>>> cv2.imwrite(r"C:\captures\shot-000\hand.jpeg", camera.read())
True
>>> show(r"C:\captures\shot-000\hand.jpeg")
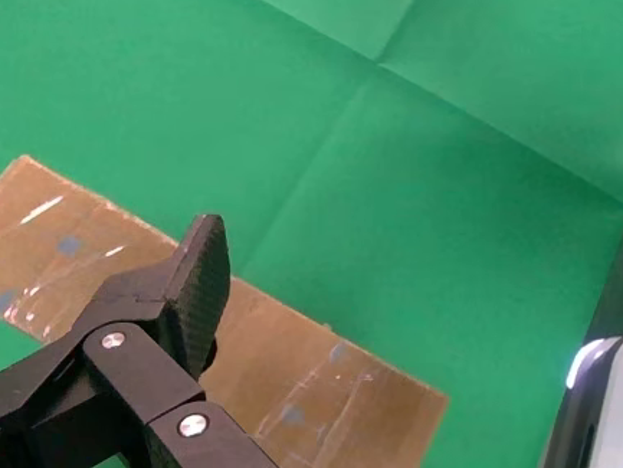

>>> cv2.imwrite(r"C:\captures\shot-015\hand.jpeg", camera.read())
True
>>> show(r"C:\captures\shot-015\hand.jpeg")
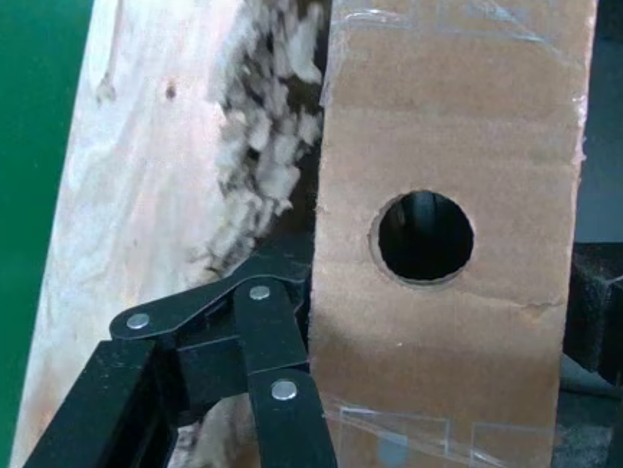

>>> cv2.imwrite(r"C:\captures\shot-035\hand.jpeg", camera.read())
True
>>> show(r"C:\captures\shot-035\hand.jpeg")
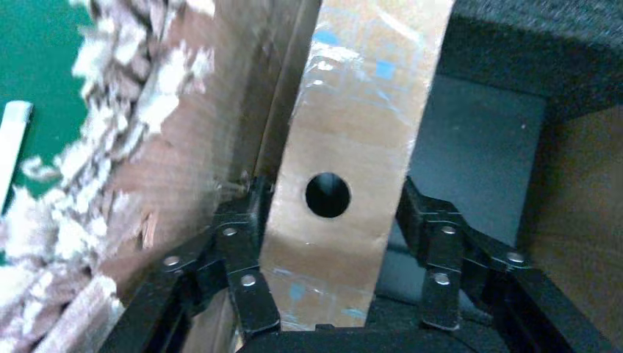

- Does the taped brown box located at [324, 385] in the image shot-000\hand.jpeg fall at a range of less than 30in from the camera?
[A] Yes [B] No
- [A]
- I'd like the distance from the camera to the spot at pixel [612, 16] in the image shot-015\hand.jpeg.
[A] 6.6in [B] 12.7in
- [B]
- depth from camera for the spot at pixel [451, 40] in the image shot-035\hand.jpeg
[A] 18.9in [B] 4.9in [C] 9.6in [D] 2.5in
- [C]
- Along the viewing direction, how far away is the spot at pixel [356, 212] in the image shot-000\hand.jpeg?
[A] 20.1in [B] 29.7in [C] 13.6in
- [A]
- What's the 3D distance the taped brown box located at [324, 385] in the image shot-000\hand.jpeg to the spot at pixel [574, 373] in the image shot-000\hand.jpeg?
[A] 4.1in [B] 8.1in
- [B]
